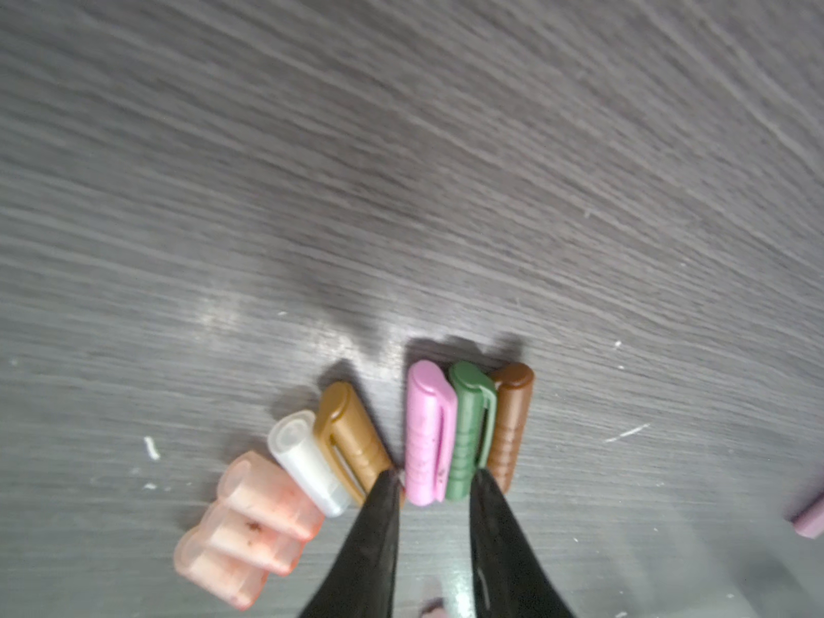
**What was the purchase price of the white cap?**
The price of the white cap cannot be determined from the photo.

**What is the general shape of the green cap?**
The green cap is roughly cylindrical, with a clip along its side.

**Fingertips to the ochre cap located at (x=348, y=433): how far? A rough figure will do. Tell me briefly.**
Approximately 30 mm.

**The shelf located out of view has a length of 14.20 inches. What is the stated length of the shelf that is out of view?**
The stated length of the shelf is 14.20 inches.

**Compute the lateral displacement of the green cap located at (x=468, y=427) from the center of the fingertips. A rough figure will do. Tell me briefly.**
Probably 14 mm to the right.

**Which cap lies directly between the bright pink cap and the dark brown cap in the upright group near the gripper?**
The green cap lies directly between them.

